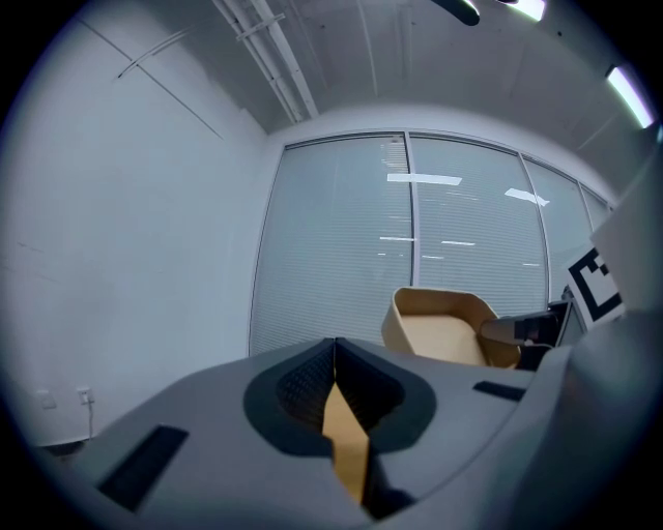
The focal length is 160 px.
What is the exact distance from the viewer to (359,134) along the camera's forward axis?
991 mm

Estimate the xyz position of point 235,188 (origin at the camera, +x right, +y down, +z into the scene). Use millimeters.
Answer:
(-707, -559, 964)

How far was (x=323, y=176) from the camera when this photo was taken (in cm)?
101.5

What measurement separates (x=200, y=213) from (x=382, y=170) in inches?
46.50

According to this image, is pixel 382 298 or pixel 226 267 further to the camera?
pixel 226 267

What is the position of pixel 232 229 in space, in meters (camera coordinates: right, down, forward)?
(-0.701, -0.253, 0.970)

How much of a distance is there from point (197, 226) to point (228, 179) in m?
0.41

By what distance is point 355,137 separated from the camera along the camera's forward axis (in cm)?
101.2

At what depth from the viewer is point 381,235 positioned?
868mm

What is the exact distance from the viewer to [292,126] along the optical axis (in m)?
1.16

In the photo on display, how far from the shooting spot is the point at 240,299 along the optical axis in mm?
955

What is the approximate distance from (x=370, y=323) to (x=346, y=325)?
0.13m

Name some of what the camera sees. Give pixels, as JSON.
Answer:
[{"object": "container", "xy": [440, 334]}]

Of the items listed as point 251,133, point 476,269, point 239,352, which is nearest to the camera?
point 476,269

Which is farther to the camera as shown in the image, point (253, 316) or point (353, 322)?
point (253, 316)

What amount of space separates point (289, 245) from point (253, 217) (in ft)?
1.27

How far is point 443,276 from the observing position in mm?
753

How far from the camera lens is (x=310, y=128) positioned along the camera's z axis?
3.629ft
